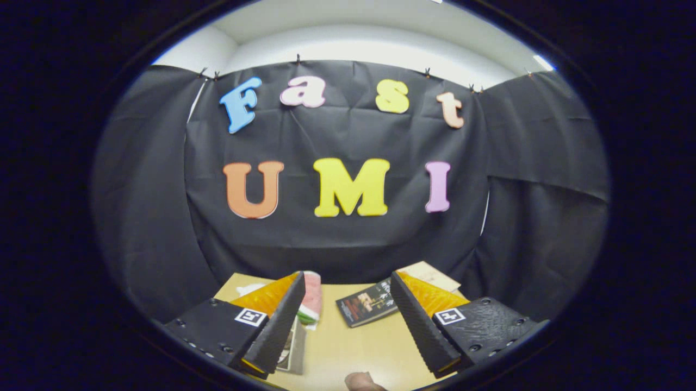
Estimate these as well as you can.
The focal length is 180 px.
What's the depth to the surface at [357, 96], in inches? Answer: Close to 29.3 in.
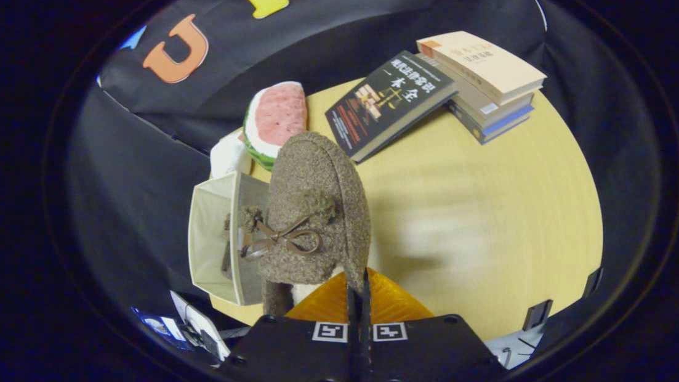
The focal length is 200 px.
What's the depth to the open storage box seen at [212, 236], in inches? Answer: Close to 16.0 in.
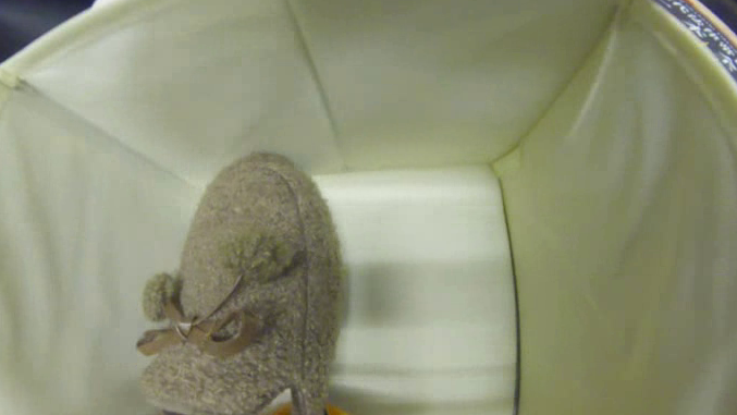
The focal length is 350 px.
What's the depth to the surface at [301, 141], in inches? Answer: Close to 6.5 in.
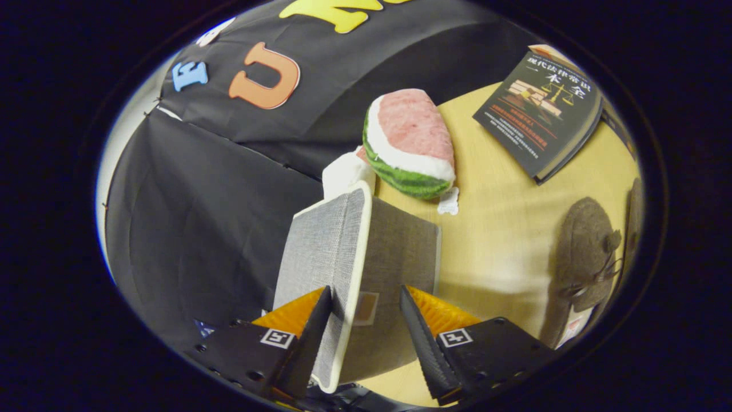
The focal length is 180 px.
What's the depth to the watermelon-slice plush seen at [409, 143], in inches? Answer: Close to 9.7 in.
